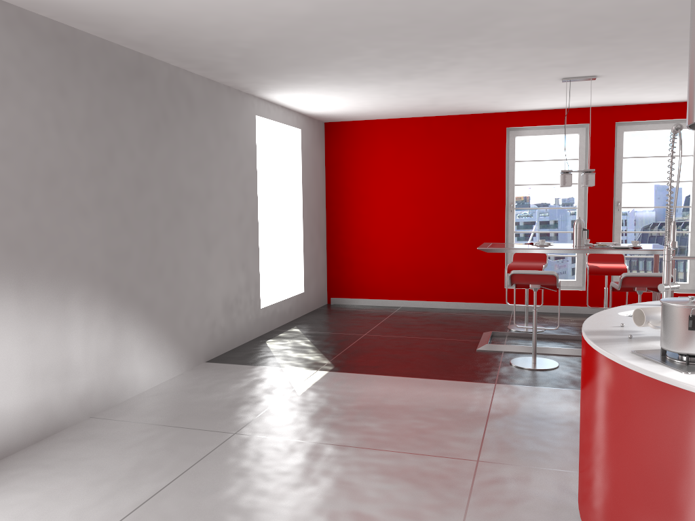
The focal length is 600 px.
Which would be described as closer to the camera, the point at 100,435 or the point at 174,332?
the point at 100,435

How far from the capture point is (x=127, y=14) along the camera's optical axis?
12.1 ft

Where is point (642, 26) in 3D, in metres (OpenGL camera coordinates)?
(1.99, 1.58, -4.06)

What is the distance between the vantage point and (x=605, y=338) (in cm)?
239

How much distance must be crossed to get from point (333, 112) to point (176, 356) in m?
3.90

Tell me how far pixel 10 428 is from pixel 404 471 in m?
2.28

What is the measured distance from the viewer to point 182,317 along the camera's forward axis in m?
5.17

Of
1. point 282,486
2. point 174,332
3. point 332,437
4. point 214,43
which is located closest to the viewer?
point 282,486

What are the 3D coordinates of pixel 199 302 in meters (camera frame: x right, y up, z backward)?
(-1.33, -0.38, -5.44)

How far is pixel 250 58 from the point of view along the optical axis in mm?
4786

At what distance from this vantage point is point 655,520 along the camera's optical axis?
6.31 ft

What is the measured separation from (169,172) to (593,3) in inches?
132

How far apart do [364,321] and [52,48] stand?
4.64 metres

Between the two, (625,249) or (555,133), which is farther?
(555,133)

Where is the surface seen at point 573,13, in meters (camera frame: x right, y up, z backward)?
(1.41, 1.55, -3.76)

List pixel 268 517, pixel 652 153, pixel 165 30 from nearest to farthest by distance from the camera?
1. pixel 268 517
2. pixel 165 30
3. pixel 652 153

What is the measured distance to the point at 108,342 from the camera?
4.29 metres

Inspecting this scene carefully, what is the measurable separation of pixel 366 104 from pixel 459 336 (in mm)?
2876

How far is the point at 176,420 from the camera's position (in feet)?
13.2

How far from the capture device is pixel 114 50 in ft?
14.1

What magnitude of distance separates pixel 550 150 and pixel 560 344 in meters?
2.89

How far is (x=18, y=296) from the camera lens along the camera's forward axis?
3536mm

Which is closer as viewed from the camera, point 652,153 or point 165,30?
point 165,30
